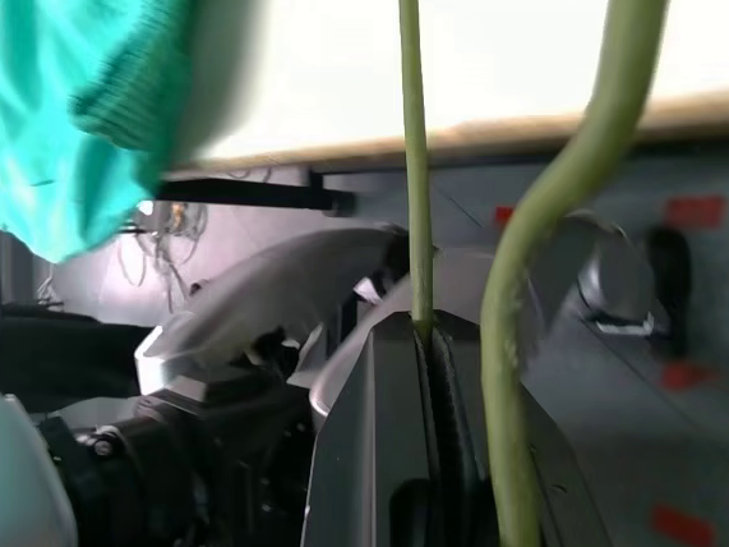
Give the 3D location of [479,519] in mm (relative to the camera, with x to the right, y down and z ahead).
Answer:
(14, 29, 59)

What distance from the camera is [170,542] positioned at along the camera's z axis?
0.718ft

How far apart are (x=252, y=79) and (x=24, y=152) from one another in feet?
0.558

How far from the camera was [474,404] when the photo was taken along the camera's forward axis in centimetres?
6.6

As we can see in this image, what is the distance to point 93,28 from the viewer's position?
0.191 m

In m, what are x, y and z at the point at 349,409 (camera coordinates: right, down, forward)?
(-0.002, 0.019, 0.070)

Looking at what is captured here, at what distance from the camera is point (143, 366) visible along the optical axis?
1.372ft

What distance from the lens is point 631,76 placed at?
0.049 m

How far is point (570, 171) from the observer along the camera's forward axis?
0.054 meters

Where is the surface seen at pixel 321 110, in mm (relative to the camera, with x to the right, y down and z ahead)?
(-13, -48, 148)

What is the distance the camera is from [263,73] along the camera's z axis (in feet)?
0.529

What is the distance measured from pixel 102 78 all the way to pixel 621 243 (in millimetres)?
424

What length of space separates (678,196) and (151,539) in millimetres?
725

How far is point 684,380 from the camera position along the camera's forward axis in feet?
2.218

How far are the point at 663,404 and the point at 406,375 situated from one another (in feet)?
2.527

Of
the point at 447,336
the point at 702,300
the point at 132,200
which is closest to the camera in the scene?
the point at 447,336

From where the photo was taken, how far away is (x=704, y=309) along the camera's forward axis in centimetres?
65.5

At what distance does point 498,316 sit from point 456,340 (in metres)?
0.022

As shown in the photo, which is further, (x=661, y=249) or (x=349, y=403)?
(x=661, y=249)

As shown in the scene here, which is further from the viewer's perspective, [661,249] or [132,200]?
[661,249]

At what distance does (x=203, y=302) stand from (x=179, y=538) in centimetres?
26.2

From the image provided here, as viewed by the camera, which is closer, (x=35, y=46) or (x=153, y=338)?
(x=35, y=46)

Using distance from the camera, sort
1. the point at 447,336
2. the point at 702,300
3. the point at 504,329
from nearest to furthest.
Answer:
the point at 504,329
the point at 447,336
the point at 702,300
